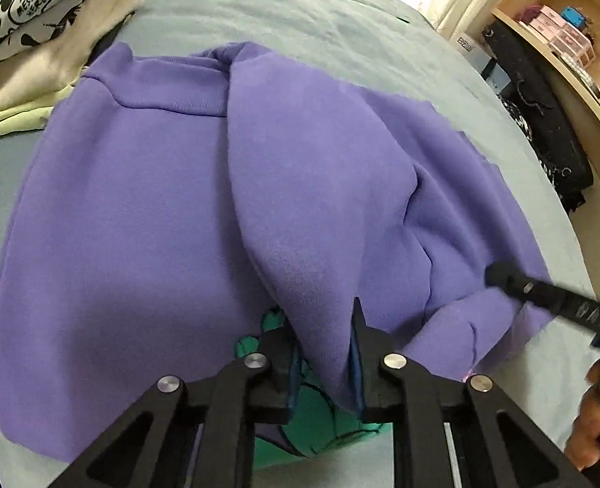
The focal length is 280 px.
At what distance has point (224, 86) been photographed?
18.0 centimetres

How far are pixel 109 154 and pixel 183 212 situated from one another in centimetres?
6.9

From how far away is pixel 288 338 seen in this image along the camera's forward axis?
3.75 inches

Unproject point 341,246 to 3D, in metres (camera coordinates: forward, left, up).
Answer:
(0.111, -0.016, -0.001)

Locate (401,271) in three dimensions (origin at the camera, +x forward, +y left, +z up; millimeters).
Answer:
(148, -56, -16)

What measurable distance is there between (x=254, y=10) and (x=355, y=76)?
7.86 inches

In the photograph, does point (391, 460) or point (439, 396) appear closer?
point (439, 396)

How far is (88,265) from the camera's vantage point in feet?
0.380

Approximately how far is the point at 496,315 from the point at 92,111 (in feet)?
0.944

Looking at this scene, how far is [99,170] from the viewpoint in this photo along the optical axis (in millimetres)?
138

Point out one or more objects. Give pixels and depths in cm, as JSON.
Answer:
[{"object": "purple sweatshirt", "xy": [145, 209], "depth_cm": 14.0}, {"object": "grey-blue bed", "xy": [297, 6], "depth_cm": 37.1}, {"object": "black bag", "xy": [537, 121], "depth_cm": 67.3}]

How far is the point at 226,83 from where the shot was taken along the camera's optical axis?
0.181 m

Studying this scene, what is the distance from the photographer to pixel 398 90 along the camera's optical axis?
335 millimetres

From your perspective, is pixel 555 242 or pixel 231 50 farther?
pixel 555 242

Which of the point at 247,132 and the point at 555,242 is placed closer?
the point at 247,132

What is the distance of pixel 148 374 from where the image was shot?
109 millimetres

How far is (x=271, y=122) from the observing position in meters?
0.135

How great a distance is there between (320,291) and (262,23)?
38.9cm
